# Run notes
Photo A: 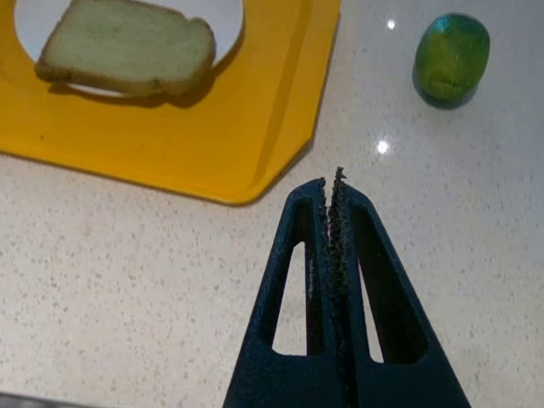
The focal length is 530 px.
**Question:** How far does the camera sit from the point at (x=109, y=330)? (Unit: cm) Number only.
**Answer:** 37.5

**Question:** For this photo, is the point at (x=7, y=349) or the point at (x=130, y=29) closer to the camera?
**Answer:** point at (x=7, y=349)

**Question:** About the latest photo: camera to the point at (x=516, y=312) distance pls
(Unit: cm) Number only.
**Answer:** 40.7

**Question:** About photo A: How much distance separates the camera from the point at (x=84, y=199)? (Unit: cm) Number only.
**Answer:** 41.9

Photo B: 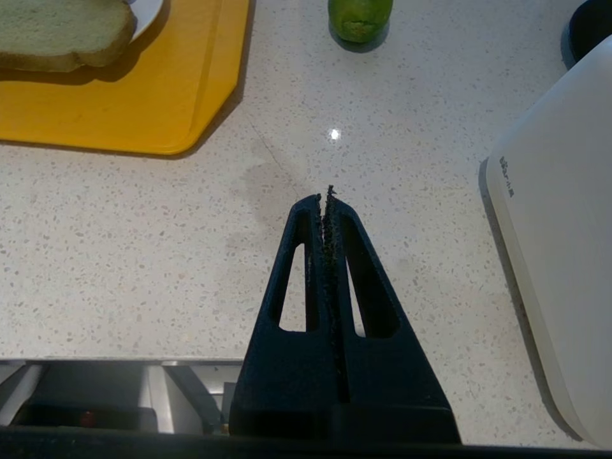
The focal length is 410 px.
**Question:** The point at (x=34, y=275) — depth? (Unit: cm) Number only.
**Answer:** 29.2

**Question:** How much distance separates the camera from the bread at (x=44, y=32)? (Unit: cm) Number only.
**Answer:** 34.0

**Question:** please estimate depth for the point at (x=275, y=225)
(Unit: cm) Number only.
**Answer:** 33.3

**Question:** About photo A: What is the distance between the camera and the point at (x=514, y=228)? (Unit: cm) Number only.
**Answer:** 44.1

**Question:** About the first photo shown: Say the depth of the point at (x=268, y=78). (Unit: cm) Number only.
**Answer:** 49.0

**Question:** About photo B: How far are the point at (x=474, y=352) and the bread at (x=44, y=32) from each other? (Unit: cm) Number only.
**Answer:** 44.3

